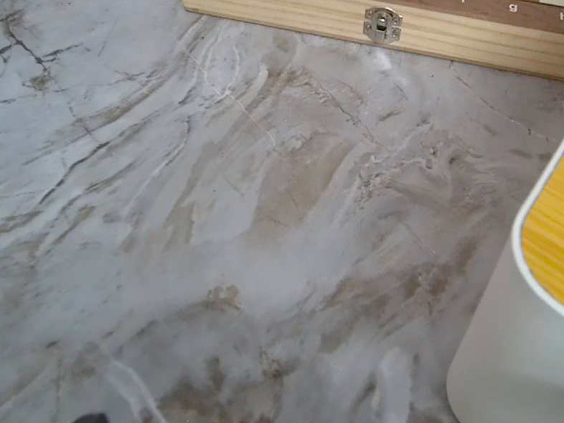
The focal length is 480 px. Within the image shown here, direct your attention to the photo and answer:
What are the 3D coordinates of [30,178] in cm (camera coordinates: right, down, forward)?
(-10.7, -1.5, 23.0)

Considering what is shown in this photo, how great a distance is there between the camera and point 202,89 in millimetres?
250

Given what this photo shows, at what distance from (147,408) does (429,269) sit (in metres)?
0.109

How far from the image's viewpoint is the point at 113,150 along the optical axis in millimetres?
233

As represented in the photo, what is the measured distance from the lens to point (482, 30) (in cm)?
22.7

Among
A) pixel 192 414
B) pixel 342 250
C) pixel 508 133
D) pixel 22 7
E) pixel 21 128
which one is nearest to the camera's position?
pixel 192 414

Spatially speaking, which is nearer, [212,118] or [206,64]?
[212,118]

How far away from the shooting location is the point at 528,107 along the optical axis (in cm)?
22.5

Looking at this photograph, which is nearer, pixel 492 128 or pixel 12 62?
pixel 492 128

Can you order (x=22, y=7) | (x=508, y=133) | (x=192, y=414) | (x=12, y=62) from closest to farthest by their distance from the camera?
(x=192, y=414) → (x=508, y=133) → (x=12, y=62) → (x=22, y=7)

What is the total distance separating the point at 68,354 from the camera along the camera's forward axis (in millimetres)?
186

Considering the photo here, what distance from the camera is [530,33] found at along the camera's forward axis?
0.715ft

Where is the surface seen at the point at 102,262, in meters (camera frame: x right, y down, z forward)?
(-0.068, 0.017, 0.203)

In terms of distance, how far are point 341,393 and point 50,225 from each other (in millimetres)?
134

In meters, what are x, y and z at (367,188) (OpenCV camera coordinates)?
(0.039, -0.010, 0.209)

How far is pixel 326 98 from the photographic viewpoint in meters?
0.239

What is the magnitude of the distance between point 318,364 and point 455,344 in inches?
1.95

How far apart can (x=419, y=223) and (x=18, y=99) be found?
20.4 centimetres

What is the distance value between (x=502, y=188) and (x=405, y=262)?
0.058m

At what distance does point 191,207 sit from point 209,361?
0.062m

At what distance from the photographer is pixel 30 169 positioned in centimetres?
23.2

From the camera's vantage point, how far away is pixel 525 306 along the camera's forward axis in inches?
3.69

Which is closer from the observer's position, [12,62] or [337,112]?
[337,112]
